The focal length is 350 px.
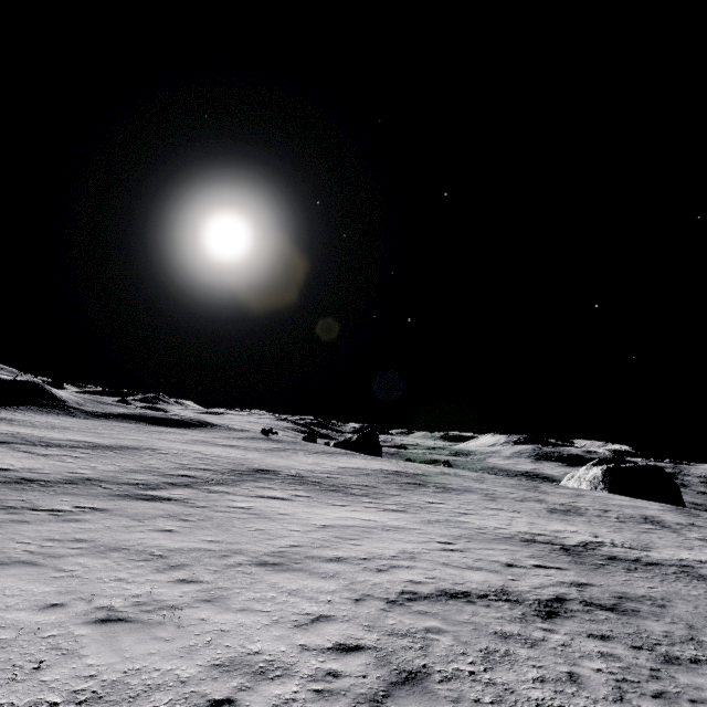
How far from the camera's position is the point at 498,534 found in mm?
17203

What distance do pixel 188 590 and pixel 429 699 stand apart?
206 inches

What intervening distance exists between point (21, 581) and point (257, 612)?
4816 mm

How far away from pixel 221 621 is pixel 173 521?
7.50 metres

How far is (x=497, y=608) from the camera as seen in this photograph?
8.56 meters

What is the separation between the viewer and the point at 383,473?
129ft

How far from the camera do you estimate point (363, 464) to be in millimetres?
46656

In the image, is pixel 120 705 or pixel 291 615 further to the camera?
pixel 291 615

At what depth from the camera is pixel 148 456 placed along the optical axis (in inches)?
1129

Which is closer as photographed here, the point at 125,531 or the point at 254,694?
the point at 254,694

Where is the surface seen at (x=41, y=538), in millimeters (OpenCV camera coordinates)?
(-8497, 5038, 9625)

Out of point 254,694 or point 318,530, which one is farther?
point 318,530

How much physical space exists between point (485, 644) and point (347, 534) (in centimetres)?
762

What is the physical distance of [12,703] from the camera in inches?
163

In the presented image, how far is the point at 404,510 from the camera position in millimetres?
20359

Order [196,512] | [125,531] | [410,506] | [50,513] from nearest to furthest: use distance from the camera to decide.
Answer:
[125,531] → [50,513] → [196,512] → [410,506]

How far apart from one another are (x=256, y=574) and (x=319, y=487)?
650 inches

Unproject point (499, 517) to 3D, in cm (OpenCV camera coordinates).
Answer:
(916, 1027, 2212)

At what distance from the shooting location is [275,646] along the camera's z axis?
5848mm

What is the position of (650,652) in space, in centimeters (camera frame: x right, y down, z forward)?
(617, 621, 735)

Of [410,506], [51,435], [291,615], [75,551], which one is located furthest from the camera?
[51,435]

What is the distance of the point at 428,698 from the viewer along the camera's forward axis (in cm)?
506

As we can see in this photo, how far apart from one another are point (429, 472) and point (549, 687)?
1717 inches
